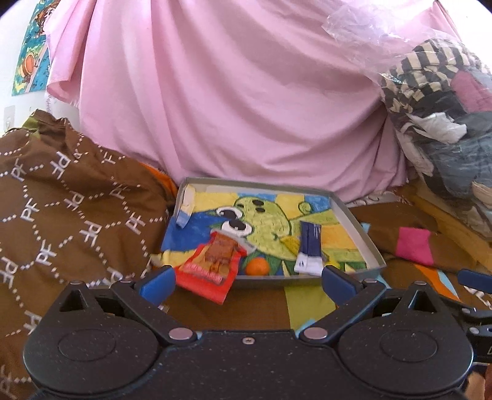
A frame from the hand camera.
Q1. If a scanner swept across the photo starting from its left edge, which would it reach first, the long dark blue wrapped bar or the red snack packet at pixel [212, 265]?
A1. the red snack packet

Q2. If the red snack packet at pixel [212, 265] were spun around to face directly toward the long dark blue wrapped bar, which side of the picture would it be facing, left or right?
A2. right

